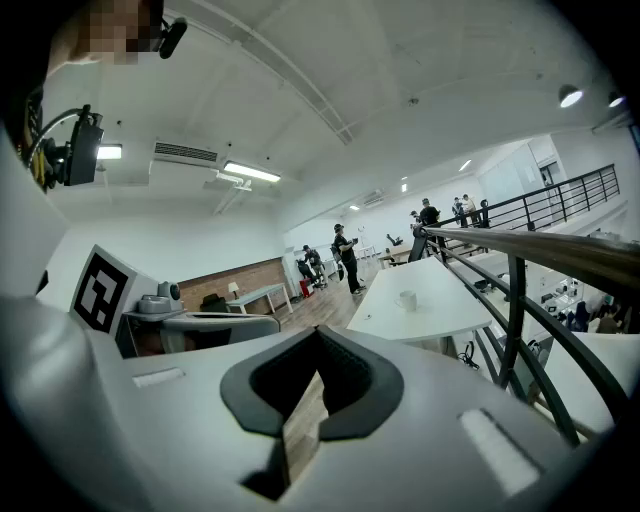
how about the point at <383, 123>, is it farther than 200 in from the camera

No.

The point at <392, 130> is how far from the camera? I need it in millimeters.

2514

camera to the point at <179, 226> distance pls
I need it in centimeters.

234.4

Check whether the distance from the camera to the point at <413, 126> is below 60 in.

No.

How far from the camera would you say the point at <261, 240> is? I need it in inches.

158.4

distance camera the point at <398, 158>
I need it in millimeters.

2681

